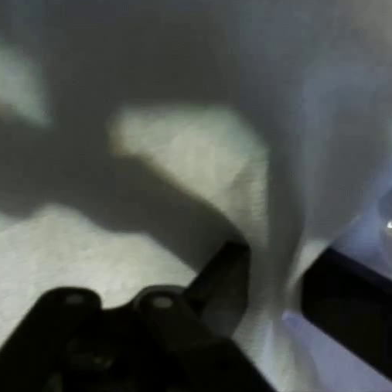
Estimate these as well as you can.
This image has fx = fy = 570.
Depth of the point at (254,251) minus depth of the point at (68,53)? Report lengths in m. Just the number.
0.022
From the camera, how far is the point at (48,92)? Report lengths in m. Just the number.
0.134
Along the viewing direction, how far away is the point at (161,297)? Report lengths in m. Just the number.
0.123
Along the viewing direction, how far away is the point at (42,26)? Report lengths in m. Just the number.
0.126
I want to know how far the point at (254,251) is from the point at (383,198). Report lengths in m. Just the number.
0.037
What's the depth to the point at (383,198)? Report lengths in m. Just the number.
0.153
